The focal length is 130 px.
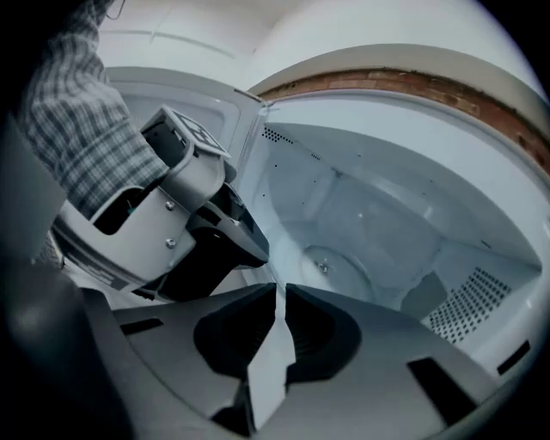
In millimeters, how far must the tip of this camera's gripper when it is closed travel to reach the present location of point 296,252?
163

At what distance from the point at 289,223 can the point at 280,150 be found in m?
0.180

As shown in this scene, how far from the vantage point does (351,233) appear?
29.6cm

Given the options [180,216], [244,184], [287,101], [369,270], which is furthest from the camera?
[369,270]

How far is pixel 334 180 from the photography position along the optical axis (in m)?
0.330

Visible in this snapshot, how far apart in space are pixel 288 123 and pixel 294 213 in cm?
23.5

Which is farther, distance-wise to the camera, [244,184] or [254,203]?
[254,203]

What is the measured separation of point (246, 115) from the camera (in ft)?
0.497

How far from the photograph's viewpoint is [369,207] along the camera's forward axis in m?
0.269

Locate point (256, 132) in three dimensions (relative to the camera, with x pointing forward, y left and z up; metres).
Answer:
(0.170, 0.030, 0.126)

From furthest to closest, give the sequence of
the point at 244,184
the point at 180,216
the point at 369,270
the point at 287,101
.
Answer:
the point at 369,270 > the point at 244,184 > the point at 287,101 > the point at 180,216

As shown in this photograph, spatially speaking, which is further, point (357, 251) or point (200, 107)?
point (357, 251)

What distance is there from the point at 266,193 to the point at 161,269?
0.739ft

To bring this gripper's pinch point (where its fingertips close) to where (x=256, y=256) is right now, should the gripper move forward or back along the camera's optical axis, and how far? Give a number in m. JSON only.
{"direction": "forward", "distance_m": 0.031}

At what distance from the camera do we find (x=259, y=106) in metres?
0.149

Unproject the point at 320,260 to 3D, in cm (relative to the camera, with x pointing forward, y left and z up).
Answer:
(25.5, -9.2, -8.8)

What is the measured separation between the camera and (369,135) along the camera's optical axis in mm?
61

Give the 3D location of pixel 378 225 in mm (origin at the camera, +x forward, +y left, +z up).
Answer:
(248, -228, -16)

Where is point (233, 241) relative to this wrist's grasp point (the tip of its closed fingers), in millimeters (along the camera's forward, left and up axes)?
(17, 36, 30)

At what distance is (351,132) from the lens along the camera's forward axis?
0.240 feet

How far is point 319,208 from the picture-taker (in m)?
0.367

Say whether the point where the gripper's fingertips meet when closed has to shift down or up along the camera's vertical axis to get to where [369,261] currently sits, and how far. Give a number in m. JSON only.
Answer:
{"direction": "down", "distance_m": 0.046}

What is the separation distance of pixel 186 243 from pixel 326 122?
0.144 metres

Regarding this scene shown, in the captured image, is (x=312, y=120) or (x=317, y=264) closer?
(x=312, y=120)

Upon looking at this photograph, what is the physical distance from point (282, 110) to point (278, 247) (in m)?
0.225

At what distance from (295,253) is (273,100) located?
262mm

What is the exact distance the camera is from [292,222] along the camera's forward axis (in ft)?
1.115
